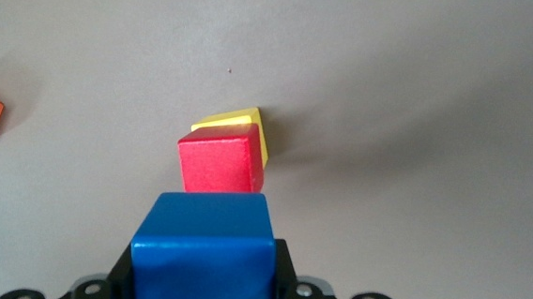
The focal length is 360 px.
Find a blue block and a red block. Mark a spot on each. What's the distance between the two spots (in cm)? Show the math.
Blue block: at (205, 252), depth ≈ 13.3 cm
Red block: at (220, 156), depth ≈ 23.8 cm
Difference in the image plane ≈ 2.7 cm
Depth difference = 23.8 − 13.3 = 10.5 cm
Straight-line distance = √(difference in the image plane² + depth difference²) = √(2.7² + 10.5²) = 10.8 cm
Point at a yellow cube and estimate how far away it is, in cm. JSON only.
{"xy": [250, 115], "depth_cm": 29.0}
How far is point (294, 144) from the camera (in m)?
0.33
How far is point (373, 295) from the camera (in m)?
0.11
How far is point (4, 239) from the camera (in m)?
0.42
